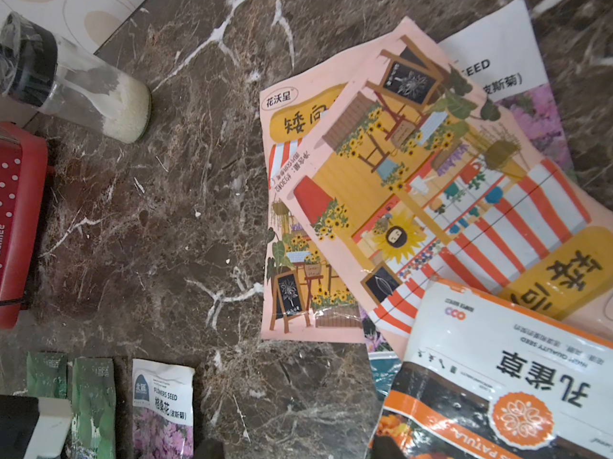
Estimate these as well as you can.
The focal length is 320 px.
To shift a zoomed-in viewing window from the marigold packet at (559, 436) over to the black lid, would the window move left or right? left
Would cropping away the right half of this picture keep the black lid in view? yes
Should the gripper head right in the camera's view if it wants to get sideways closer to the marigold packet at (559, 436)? yes
